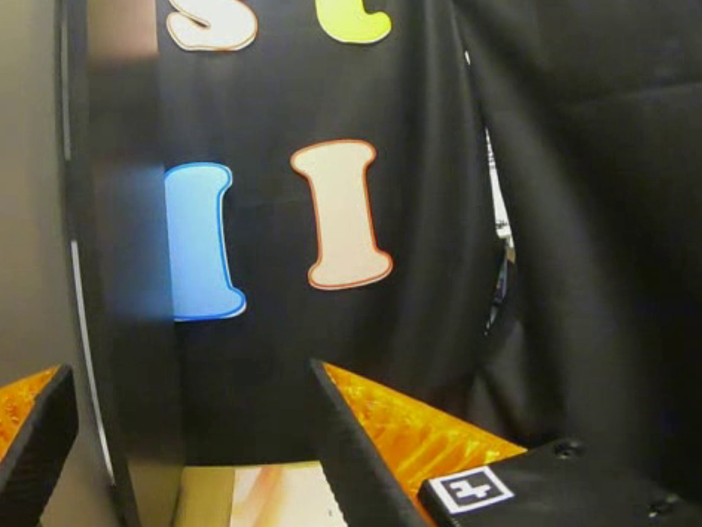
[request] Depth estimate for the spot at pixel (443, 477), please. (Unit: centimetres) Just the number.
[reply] 9.0
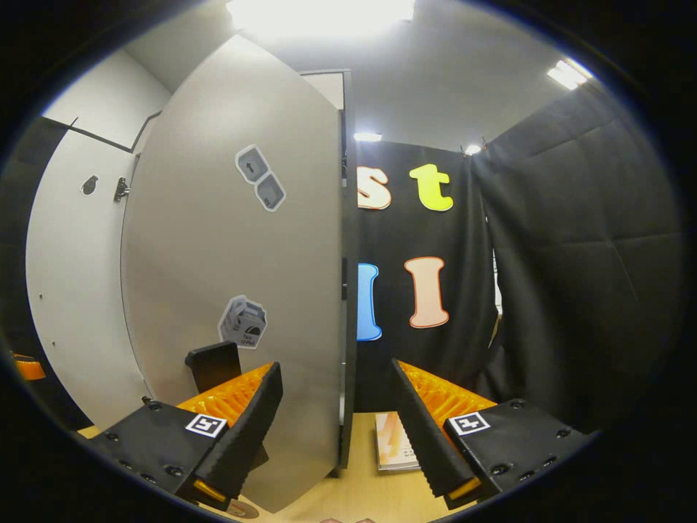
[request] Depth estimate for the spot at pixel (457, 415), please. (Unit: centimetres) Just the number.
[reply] 7.1
